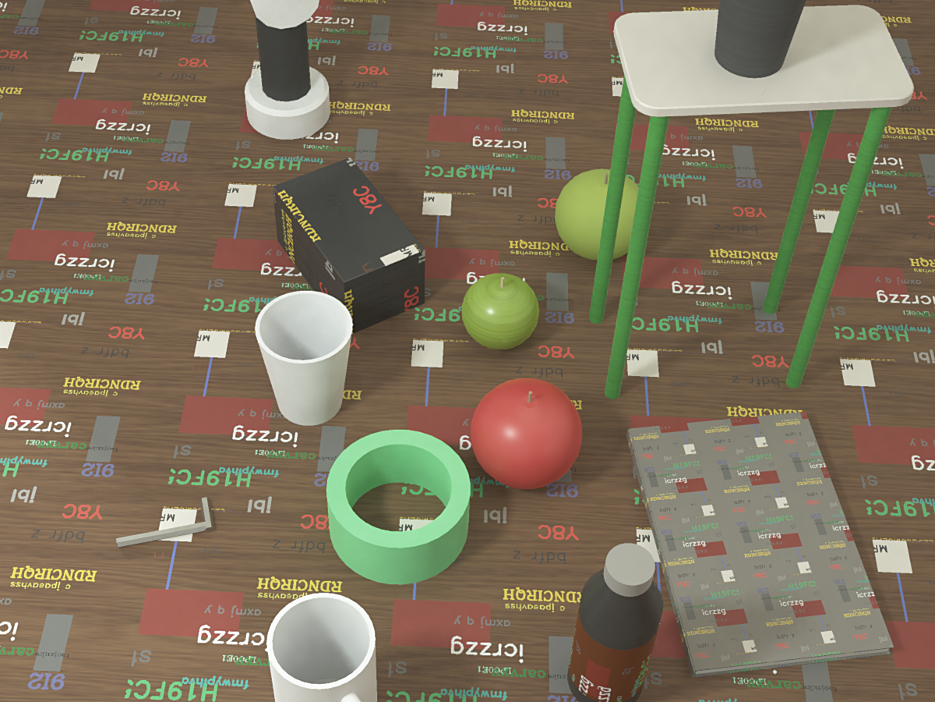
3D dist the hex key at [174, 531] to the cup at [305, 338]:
182 mm
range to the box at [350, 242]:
1155 mm
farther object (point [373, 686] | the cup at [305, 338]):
the cup at [305, 338]
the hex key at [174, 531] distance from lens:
1042 mm
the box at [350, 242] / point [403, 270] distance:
48 mm
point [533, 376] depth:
1156 mm
